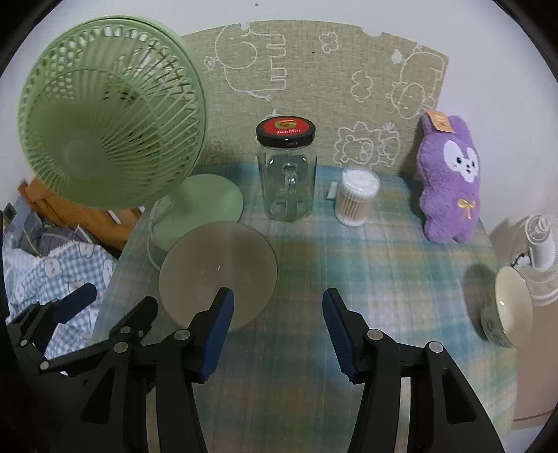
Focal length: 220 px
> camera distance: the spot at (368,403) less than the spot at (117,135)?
Yep.
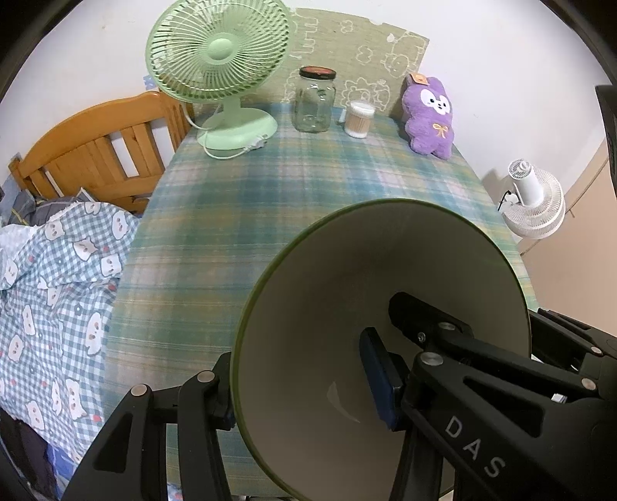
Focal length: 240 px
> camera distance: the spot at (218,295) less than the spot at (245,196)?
Yep.
